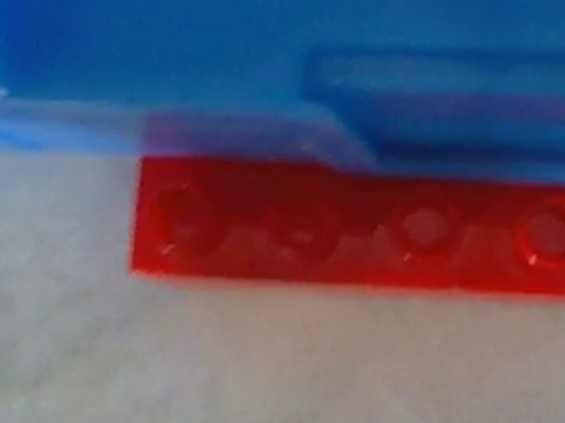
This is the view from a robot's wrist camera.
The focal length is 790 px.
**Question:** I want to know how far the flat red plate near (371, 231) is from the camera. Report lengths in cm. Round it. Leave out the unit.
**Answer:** 10

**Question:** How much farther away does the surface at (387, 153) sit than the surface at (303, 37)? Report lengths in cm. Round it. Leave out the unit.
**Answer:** 2

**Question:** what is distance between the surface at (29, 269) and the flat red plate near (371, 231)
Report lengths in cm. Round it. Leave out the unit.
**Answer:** 6

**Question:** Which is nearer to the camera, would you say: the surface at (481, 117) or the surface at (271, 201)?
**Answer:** surface at (481, 117)

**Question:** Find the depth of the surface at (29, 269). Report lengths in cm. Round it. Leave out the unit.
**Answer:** 13

